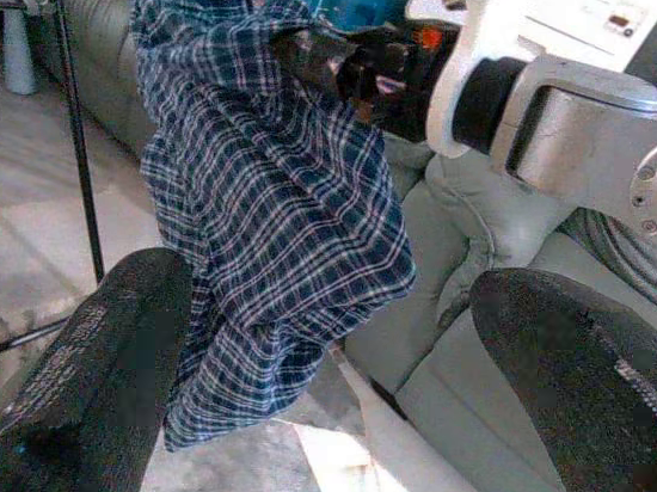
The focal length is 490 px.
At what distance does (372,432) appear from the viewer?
988 mm

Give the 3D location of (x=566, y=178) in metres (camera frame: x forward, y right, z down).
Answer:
(0.224, 0.109, -0.031)

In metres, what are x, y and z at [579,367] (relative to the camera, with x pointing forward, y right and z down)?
(0.073, 0.038, 0.018)

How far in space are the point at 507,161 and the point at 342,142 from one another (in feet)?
0.312

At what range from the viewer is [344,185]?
0.300m

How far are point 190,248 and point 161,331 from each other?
33.3 cm

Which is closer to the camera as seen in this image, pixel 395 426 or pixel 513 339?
pixel 513 339

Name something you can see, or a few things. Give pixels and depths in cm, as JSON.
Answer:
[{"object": "plaid garment", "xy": [262, 196], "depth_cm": 32.8}]

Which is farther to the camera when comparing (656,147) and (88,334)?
(656,147)

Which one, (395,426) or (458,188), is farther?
(395,426)

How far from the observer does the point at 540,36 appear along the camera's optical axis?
87.0 centimetres

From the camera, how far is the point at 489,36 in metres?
0.228

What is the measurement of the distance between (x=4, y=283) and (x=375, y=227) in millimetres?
897

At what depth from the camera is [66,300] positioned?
92.5 centimetres

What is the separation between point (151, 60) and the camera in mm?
361

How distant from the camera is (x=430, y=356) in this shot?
2.996 feet

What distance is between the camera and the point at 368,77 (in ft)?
0.810

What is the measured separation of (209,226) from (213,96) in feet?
0.331
